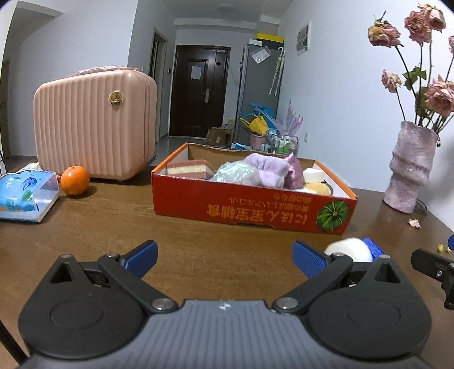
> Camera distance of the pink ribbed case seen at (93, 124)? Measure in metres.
About 0.351 metres
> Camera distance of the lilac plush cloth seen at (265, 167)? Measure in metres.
About 0.340 metres
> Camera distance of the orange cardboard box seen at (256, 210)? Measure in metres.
About 0.310 metres
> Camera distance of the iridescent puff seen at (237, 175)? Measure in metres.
About 0.306 metres
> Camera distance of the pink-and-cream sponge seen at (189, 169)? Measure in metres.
About 0.345 metres
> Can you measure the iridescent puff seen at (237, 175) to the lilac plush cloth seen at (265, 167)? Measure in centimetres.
About 6.1 centimetres
